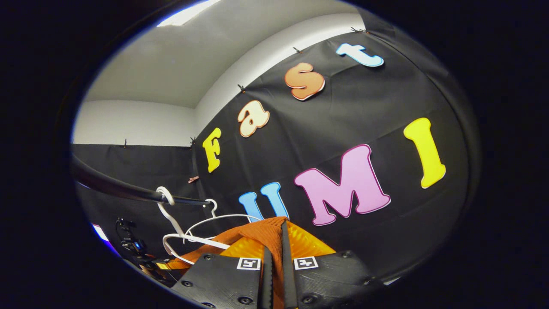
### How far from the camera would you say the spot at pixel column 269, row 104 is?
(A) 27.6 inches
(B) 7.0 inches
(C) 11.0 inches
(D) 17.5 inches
(A) 27.6 inches

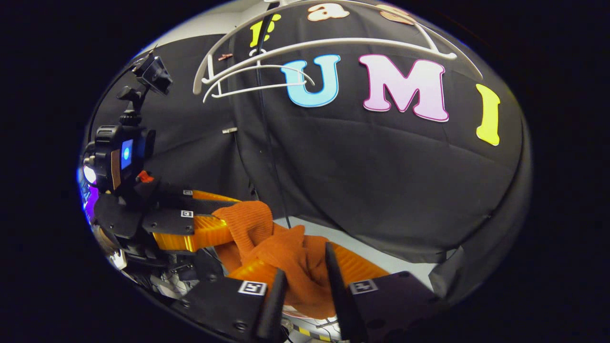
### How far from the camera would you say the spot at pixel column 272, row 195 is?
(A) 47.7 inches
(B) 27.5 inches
(A) 47.7 inches

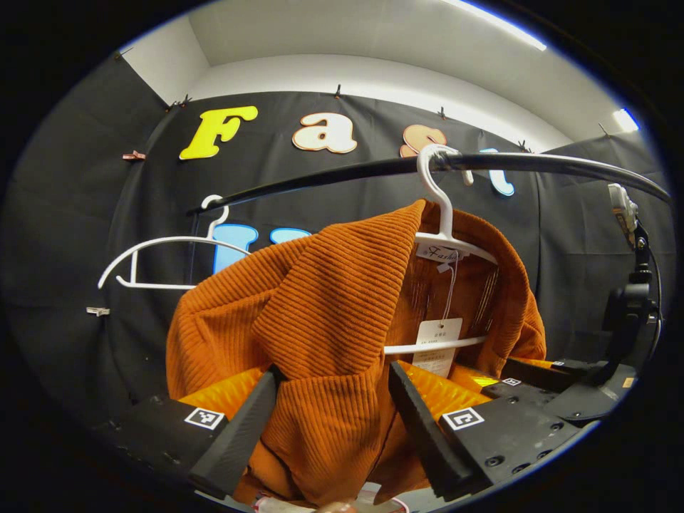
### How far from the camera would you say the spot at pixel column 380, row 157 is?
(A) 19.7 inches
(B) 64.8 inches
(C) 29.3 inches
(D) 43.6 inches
(C) 29.3 inches

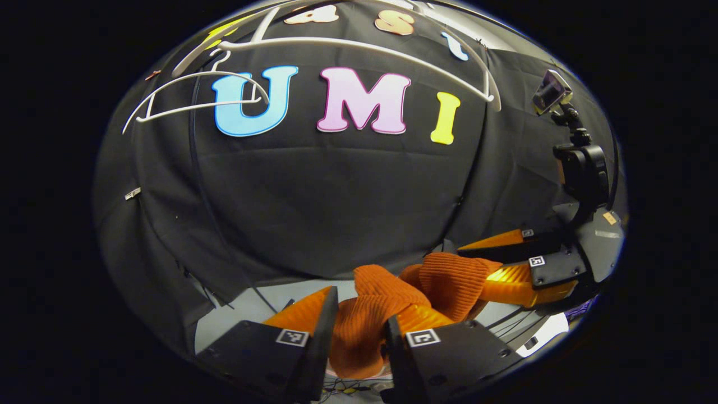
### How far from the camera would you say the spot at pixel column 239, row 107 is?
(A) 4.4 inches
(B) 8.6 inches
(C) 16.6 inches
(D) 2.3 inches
(C) 16.6 inches

